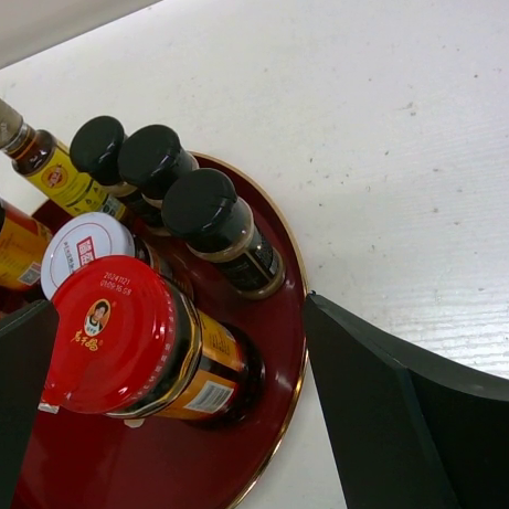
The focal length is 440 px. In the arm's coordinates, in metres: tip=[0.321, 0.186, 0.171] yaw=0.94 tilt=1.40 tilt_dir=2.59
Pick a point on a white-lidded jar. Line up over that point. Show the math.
White-lidded jar: pixel (94, 235)
Spot straight below the gripper: (291, 384)
Gap right in the image ≈ -0.082 m
Gap up in the image ≈ 0.078 m
Image right, in the arm's axes = (cos(yaw), sin(yaw)) = (cos(0.94), sin(0.94)) = (0.590, 0.808)
Image up, in the arm's axes = (-sin(yaw), cos(yaw)) = (-0.808, 0.590)
Move = gap right * image right + gap up * image up = -0.082 * (0.590, 0.808) + 0.078 * (-0.808, 0.590) = (-0.111, -0.020) m
New position = tip + move = (0.321, 0.186) + (-0.111, -0.020) = (0.210, 0.166) m
Length of the move = sqrt((-0.111)^2 + (-0.020)^2) = 0.113 m
Lined up already (within 0.02 m)? 0.113 >= 0.02, so no
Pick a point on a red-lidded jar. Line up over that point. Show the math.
Red-lidded jar: pixel (138, 354)
Spot straight below the gripper: (291, 384)
Gap right in the image ≈ -0.024 m
Gap up in the image ≈ -0.010 m (measured in the arm's xy plane; from this camera angle, the point appears above the landing spot)
Image right, in the arm's axes = (cos(yaw), sin(yaw)) = (cos(0.94), sin(0.94)) = (0.590, 0.808)
Image up, in the arm's axes = (-sin(yaw), cos(yaw)) = (-0.808, 0.590)
Move = gap right * image right + gap up * image up = -0.024 * (0.590, 0.808) + (-0.010) * (-0.808, 0.590) = (-0.006, -0.025) m
New position = tip + move = (0.321, 0.186) + (-0.006, -0.025) = (0.315, 0.161) m
Length of the move = sqrt((-0.006)^2 + (-0.025)^2) = 0.026 m
Lined up already (within 0.02 m)? 0.026 >= 0.02, so no
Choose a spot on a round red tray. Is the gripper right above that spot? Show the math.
Round red tray: pixel (86, 463)
Spot straight below the gripper: (291, 384)
Gap right in the image ≈ -0.154 m
Gap up in the image ≈ -0.036 m
Image right, in the arm's axes = (cos(yaw), sin(yaw)) = (cos(0.94), sin(0.94)) = (0.590, 0.808)
Image up, in the arm's axes = (-sin(yaw), cos(yaw)) = (-0.808, 0.590)
Move = gap right * image right + gap up * image up = -0.154 * (0.590, 0.808) + (-0.036) * (-0.808, 0.590) = (-0.062, -0.146) m
New position = tip + move = (0.321, 0.186) + (-0.062, -0.146) = (0.259, 0.040) m
Length of the move = sqrt((-0.062)^2 + (-0.146)^2) = 0.159 m
Lined up (within 0.02 m)? 0.159 >= 0.02, so no
